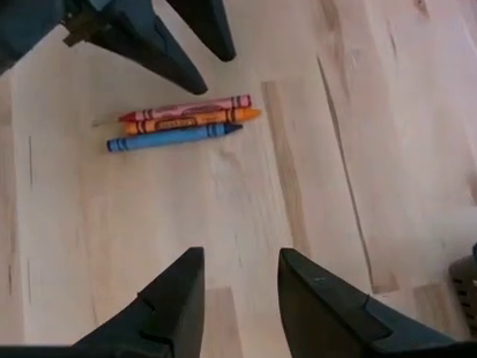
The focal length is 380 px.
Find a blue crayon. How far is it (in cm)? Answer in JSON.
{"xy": [168, 138], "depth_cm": 25.2}
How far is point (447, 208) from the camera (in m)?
0.244
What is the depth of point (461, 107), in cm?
25.7
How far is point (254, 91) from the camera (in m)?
0.264
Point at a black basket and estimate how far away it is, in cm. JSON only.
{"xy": [474, 270], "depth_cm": 19.7}
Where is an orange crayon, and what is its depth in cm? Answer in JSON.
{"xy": [237, 114], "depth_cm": 25.4}
